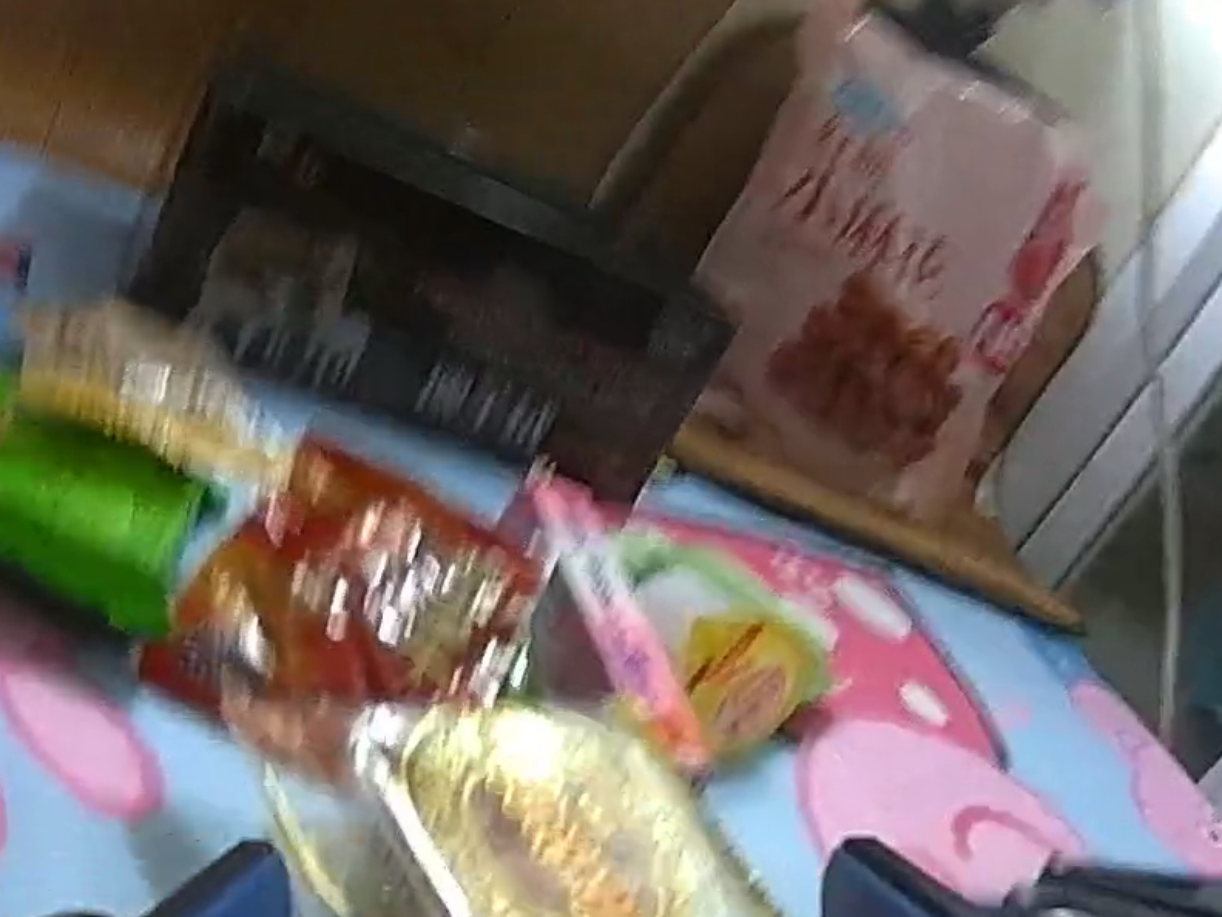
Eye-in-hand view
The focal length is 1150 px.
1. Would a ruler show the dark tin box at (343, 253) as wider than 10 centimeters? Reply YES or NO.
NO
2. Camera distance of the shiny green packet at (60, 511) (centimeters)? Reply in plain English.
The z-distance from the camera to the shiny green packet at (60, 511) is 21.2 centimeters.
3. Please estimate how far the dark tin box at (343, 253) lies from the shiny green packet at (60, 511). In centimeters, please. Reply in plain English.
Measured point to point, the dark tin box at (343, 253) and the shiny green packet at (60, 511) are 16.0 centimeters apart.
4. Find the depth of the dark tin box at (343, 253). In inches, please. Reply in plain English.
The range from the camera to the dark tin box at (343, 253) is 13.4 inches.
